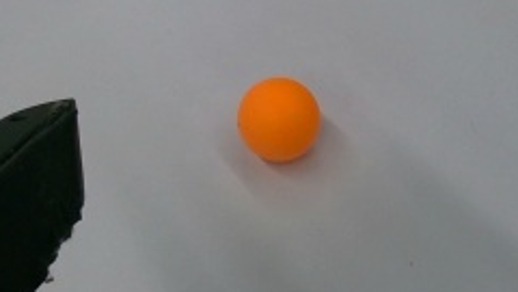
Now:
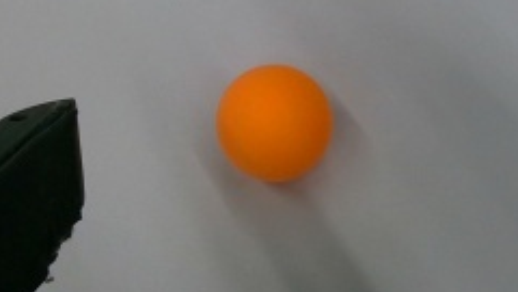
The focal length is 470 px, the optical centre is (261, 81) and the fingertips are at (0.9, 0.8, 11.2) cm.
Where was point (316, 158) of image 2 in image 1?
[310, 143]
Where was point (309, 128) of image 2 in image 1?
[303, 119]
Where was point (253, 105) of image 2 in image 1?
[261, 102]
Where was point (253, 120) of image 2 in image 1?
[260, 112]
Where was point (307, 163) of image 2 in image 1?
[303, 145]
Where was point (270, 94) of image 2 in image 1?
[274, 94]
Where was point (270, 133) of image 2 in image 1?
[273, 120]
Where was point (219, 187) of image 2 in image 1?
[234, 171]
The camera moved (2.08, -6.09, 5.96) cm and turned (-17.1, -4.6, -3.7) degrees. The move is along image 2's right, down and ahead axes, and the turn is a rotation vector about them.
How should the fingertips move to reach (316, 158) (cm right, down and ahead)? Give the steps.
Match in image 1: (310, 143)
Lens distortion: small
Without the rotation = (310, 143) rotated by (17.1, 4.6, 3.7) degrees = (350, 6)
Parallax in y = 6 - 158 = -152 px
Pixels from centre = 6 - 81 = -75 px
Depth = (focal length * move down - pixels from centre * move ahead) / parallax = (470 * (-6.09) - (-75) * 5.96) / (-152) = (-2862.3 - (-447)) / (-152) = -2415.3 / (-152) = 15.9 cm
Right of the camera = (x - centre x) * depth / focal length = (316 - 261) * 15.9 / 470 = 1.9 cm
Down from the camera = (y - centre y) * depth / focal length = (158 - 81) * 15.9 / 470 = 2.6 cm
Offset = (right, down, depth) - fingertips = (1.9, 2.6, 15.9) - (0.9, 0.8, 11.2) = (1.0, 1.8, 4.7) cm
Would the fingertips close on that exact spot? no
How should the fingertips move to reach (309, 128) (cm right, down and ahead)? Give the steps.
Match in image 1: (303, 119)
Lens distortion: small
Without the rotation = (303, 119) rotated by (17.1, 4.6, 3.7) degrees = (345, -19)
Parallax in y = -19 - 128 = -147 px
Pixels from centre = -19 - 81 = -100 px
Depth = (focal length * move down - pixels from centre * move ahead) / parallax = (470 * (-6.09) - (-100) * 5.96) / (-147) = (-2862.3 - (-596)) / (-147) = -2266.3 / (-147) = 15.4 cm
Right of the camera = (x - centre x) * depth / focal length = (309 - 261) * 15.4 / 470 = 1.6 cm
Down from the camera = (y - centre y) * depth / focal length = (128 - 81) * 15.4 / 470 = 1.5 cm
Offset = (right, down, depth) - fingertips = (1.6, 1.5, 15.4) - (0.9, 0.8, 11.2) = (0.7, 0.7, 4.2) cm
Would the fingertips close on that exact spot? no
